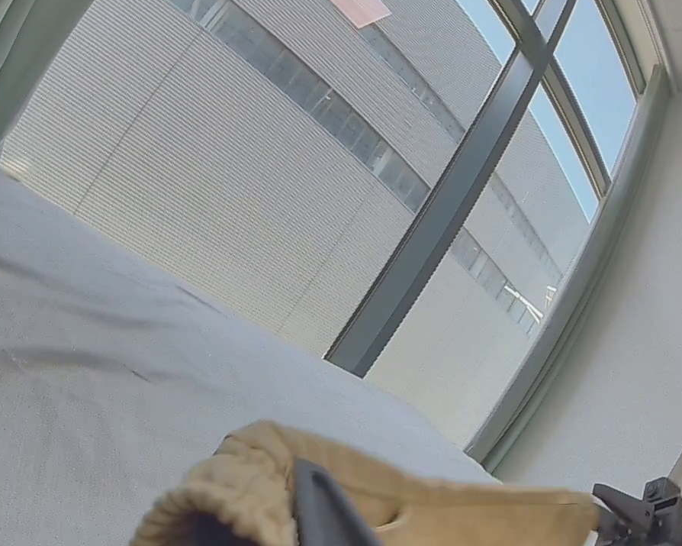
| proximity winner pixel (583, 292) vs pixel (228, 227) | pixel (228, 227) |
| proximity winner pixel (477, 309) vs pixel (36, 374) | pixel (36, 374) |
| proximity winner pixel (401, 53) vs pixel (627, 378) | pixel (401, 53) |
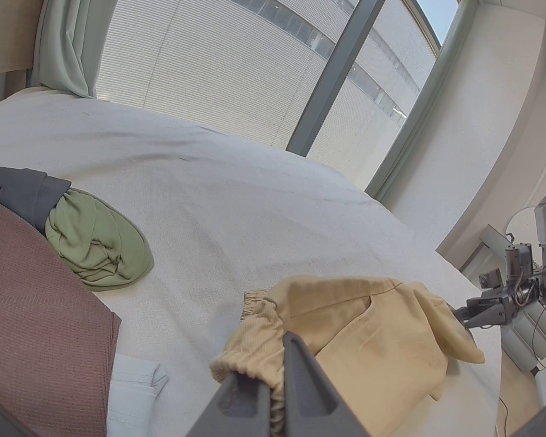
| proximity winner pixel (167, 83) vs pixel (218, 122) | pixel (167, 83) |
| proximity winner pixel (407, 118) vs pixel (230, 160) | pixel (230, 160) |
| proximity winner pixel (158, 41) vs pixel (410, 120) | pixel (158, 41) |
